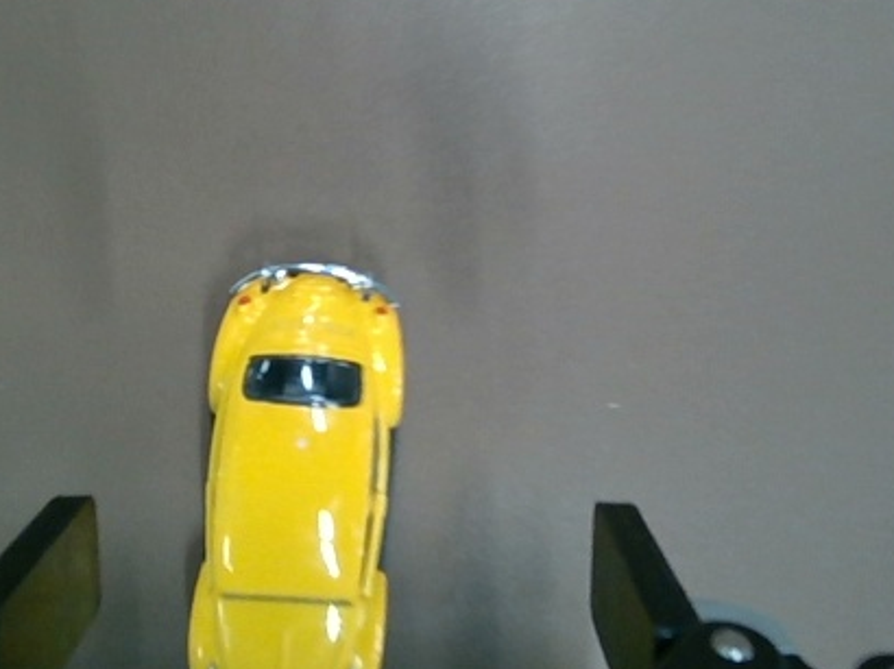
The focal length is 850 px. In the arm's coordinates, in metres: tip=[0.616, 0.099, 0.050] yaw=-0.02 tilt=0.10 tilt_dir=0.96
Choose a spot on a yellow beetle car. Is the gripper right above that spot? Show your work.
Yellow beetle car: pixel (288, 609)
Where the gripper would land: (353, 490)
Offset right in the picture: about -0.015 m
Offset up in the picture: about -0.024 m
Picture right, in the arm's axes = (cos(yaw), sin(yaw)) = (cos(-0.02), sin(-0.02)) = (1.000, -0.020)
Picture up, in the arm's axes = (-sin(yaw), cos(yaw)) = (0.020, 1.000)
Move = offset right * picture right + offset up * picture up = -0.015 * (1.000, -0.020) + (-0.024) * (0.020, 1.000) = (-0.015, -0.024) m
Target = tip + move = (0.616, 0.099) + (-0.015, -0.024) = (0.601, 0.075) m
Distance to move = sqrt((-0.015)^2 + (-0.024)^2) = 0.028 m
Lined up (within 0.02 m)? 0.028 >= 0.02, so no
